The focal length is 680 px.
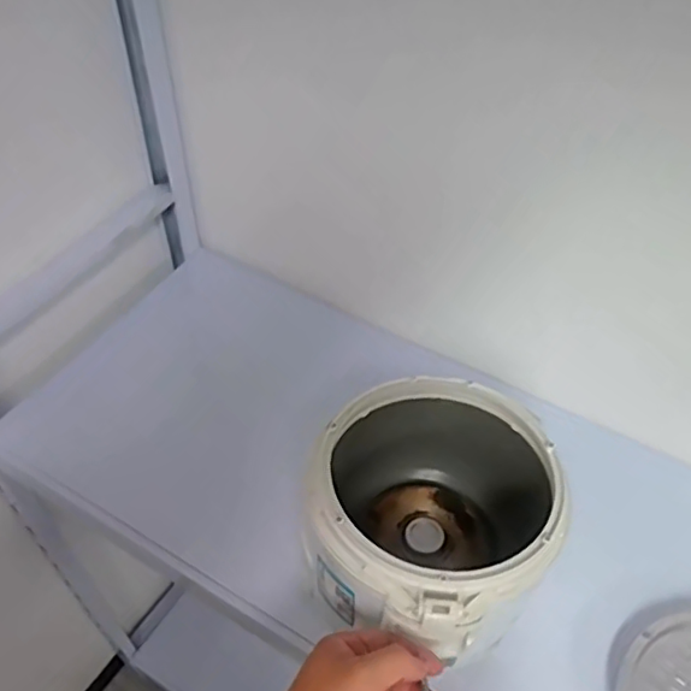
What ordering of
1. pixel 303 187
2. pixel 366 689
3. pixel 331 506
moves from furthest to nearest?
1. pixel 303 187
2. pixel 331 506
3. pixel 366 689

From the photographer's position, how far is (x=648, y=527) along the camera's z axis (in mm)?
696

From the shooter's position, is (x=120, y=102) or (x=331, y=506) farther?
(x=120, y=102)

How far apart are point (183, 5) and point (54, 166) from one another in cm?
22.5

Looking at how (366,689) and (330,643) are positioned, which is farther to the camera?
(330,643)

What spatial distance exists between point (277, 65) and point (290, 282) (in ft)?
0.940

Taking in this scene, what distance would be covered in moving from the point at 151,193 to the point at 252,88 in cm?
17.9

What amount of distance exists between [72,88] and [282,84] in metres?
0.248

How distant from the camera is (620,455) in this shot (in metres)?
0.724

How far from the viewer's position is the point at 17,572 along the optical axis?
1007 millimetres

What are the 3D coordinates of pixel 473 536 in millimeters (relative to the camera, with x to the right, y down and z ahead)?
(115, 172, 588)

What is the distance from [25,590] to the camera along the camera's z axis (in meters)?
1.036

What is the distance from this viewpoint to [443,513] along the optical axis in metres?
0.605

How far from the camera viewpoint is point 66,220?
0.848m

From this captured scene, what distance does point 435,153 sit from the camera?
3.062 ft

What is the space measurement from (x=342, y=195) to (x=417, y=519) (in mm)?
512

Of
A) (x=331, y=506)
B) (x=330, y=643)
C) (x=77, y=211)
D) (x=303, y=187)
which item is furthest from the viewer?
(x=303, y=187)

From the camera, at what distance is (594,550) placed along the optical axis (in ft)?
2.322

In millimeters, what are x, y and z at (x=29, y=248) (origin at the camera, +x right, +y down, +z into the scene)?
(-376, -110, 823)

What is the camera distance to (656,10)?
783 millimetres

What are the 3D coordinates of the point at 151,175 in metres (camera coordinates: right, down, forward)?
(-0.250, -0.213, 0.905)

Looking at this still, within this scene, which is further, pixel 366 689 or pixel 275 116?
pixel 275 116

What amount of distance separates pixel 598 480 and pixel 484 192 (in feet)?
1.318
